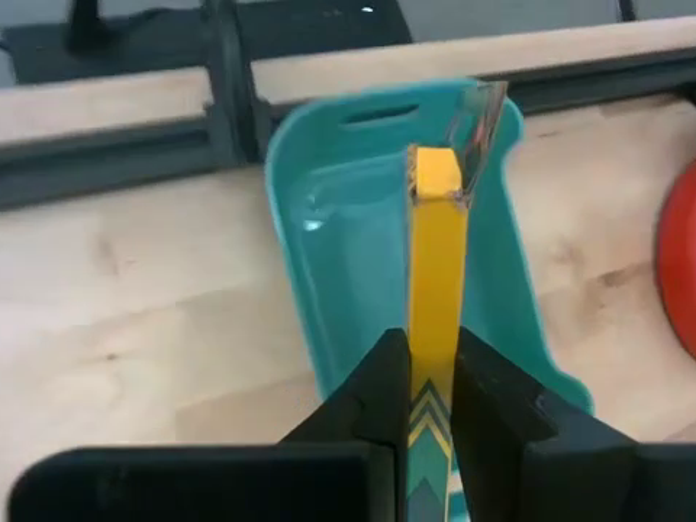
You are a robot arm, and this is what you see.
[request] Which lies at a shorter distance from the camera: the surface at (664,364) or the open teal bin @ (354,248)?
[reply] The open teal bin @ (354,248)
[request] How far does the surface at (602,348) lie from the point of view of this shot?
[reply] 10.0 inches
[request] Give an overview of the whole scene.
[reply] A black gripper holds a narrow yellow and green printed box with clear plastic at its far end, above a teal bin on a light wooden surface. Dark rails and a pale wooden strip run across the top of the view, and part of a red object shows at the right edge.
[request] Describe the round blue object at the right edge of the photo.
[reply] The rounded object at the right edge is red, not blue, and only part of it is in view.
